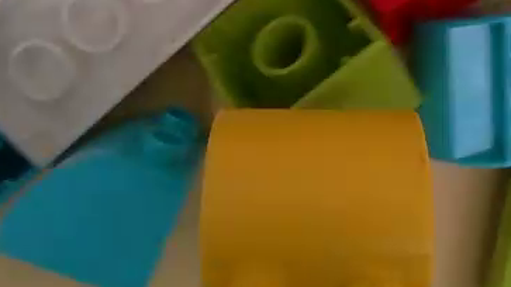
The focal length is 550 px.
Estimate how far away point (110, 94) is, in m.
0.118
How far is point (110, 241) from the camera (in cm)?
10.8
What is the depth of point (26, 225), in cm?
10.6
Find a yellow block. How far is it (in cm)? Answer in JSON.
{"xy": [318, 197], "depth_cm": 7.4}
